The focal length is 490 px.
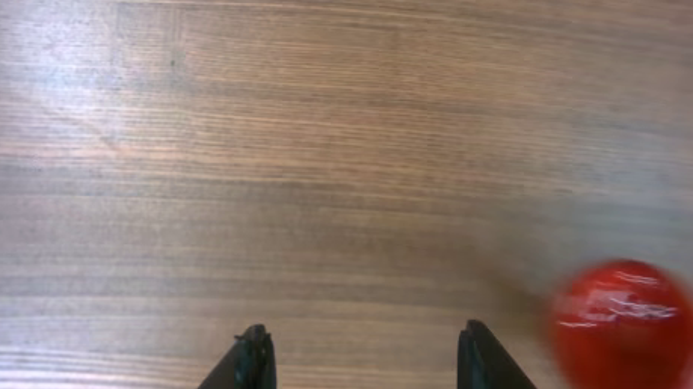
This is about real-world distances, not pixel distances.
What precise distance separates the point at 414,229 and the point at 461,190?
0.04 meters

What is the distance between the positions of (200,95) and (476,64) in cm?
17.6

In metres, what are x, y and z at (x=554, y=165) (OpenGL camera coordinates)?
(0.141, 0.020, -0.323)

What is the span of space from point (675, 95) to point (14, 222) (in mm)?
440

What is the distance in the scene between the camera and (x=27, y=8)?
298mm

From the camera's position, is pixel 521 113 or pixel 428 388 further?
pixel 428 388

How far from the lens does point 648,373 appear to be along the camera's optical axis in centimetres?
31.6

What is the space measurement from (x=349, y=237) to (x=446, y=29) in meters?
0.15

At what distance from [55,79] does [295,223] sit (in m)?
0.17

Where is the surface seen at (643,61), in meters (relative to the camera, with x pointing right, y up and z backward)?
(0.201, 0.090, -0.313)

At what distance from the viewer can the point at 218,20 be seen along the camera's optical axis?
0.991 ft

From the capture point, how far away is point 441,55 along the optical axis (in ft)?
1.01

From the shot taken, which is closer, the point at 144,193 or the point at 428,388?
the point at 144,193

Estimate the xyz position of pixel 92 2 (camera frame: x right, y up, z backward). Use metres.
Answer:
(-0.151, 0.115, -0.298)

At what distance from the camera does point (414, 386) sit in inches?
13.59

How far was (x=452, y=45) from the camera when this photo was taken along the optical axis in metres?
0.31

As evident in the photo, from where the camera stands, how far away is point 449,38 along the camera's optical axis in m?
0.31

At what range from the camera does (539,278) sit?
33.5cm

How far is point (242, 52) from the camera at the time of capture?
0.31 metres

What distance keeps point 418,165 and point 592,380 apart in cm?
19.0
